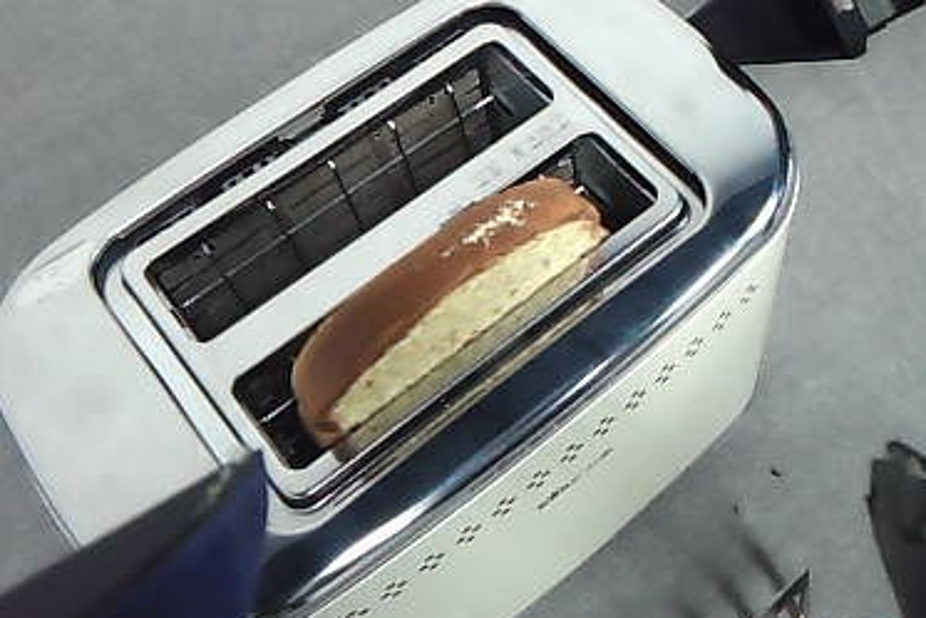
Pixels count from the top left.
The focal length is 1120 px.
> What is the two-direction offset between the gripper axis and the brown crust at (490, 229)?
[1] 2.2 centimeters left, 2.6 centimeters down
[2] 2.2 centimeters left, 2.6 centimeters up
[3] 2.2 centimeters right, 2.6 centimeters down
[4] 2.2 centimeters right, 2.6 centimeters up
[1]
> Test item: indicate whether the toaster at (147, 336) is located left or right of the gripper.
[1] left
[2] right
[1]
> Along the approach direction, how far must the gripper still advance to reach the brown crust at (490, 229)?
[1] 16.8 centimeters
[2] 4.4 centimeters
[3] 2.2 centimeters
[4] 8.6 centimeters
[1]
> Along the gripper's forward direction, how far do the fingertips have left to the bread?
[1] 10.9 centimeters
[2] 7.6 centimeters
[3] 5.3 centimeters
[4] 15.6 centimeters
[4]
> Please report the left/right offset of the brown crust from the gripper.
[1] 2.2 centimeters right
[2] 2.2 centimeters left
[2]
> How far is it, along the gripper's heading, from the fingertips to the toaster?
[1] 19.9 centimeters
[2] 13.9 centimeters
[1]
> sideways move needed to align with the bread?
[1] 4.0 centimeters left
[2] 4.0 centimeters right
[1]
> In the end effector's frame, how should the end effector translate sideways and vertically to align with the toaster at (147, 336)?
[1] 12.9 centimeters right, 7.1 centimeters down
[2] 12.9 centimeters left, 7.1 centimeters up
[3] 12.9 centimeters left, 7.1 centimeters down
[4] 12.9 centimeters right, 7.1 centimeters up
[3]
